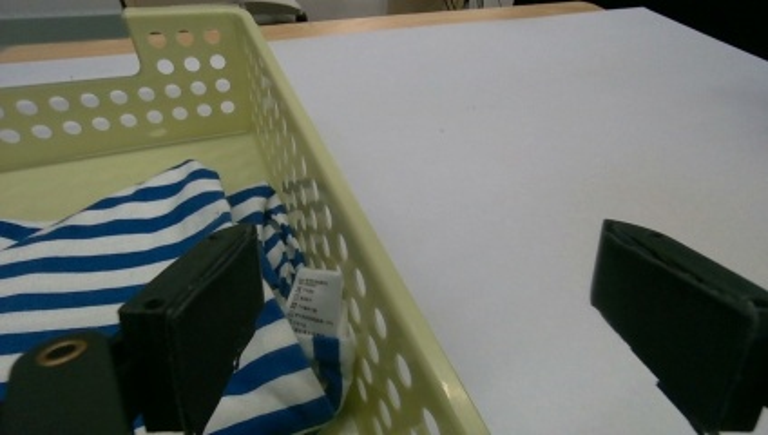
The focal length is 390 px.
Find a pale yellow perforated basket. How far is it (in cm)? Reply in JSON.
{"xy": [95, 133], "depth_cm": 24.2}
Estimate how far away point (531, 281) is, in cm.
21.3
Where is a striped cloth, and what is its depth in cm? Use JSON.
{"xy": [78, 263], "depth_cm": 16.5}
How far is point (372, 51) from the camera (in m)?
0.398
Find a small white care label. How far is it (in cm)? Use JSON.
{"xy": [312, 303], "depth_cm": 14.4}
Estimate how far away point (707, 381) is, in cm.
6.3
